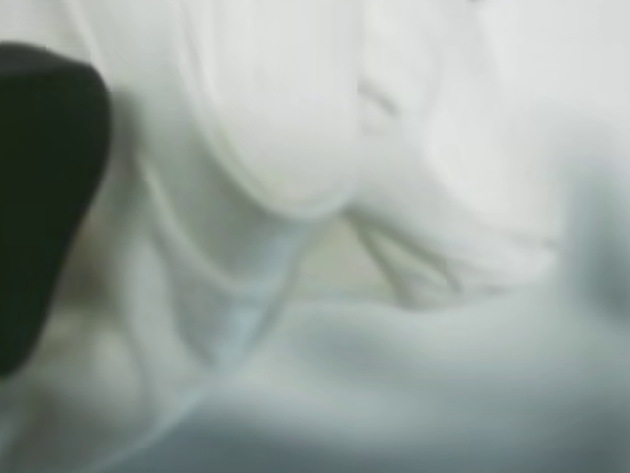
If I'm looking through this camera, how far away is the point at (448, 447) (millimetres)? approximately 204 millimeters
Can you tell how far the point at (566, 454) is from the camera (millimetres)? approximately 206 millimeters
Quick one: depth of the point at (594, 454) (millimetres)? approximately 207 millimeters
depth from camera for the point at (614, 3)
Answer in millimetres. approximately 181 millimeters
Next, the distance between the point at (448, 447) and the point at (497, 394). Answer in millimetres. approximately 19 millimeters
Would you say the point at (419, 347) sits under 430 millimeters away from the camera? yes
